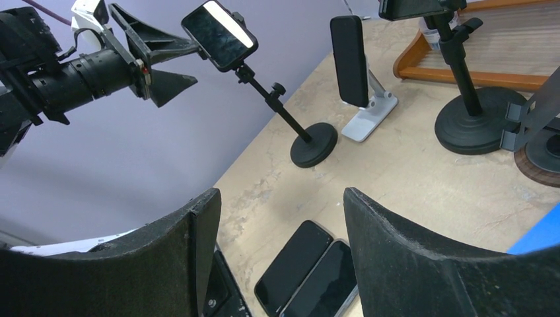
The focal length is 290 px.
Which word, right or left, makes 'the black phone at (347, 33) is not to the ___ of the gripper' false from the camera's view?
Right.
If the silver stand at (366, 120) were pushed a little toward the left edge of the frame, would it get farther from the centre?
No.
